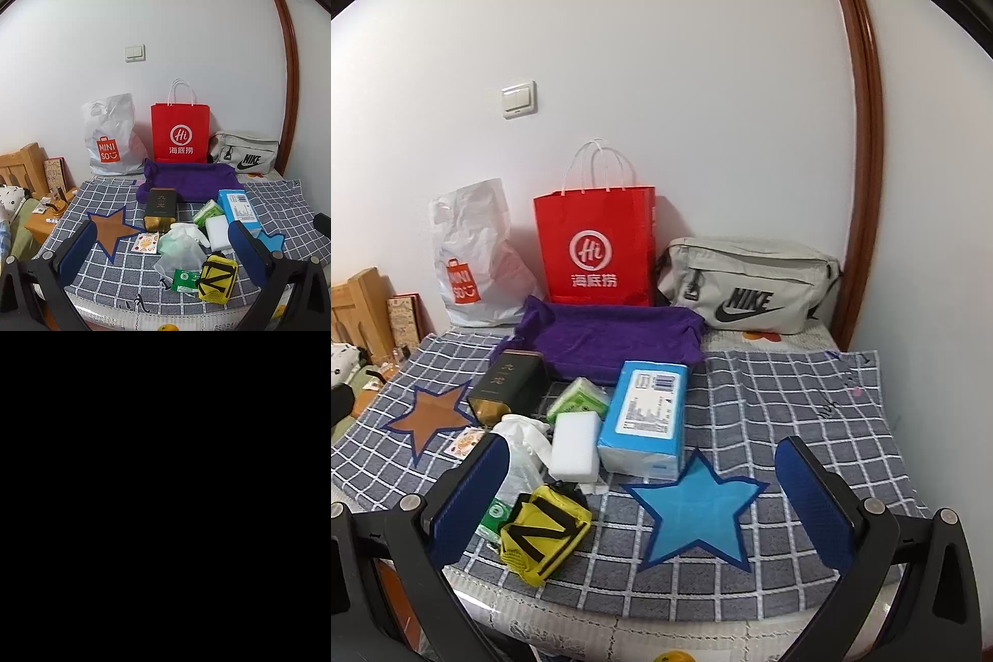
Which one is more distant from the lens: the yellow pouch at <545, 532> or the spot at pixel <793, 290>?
the spot at pixel <793, 290>
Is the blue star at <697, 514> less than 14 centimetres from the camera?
no
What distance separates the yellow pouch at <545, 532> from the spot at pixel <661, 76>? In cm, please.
80.6 centimetres
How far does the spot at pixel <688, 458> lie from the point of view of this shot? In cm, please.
36.8 centimetres
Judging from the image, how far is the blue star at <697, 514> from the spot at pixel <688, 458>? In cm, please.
8.3 centimetres
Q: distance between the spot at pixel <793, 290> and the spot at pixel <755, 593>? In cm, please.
53.1 centimetres
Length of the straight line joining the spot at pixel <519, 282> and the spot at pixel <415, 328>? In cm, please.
54.9 centimetres
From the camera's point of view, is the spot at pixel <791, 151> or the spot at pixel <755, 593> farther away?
the spot at pixel <791, 151>
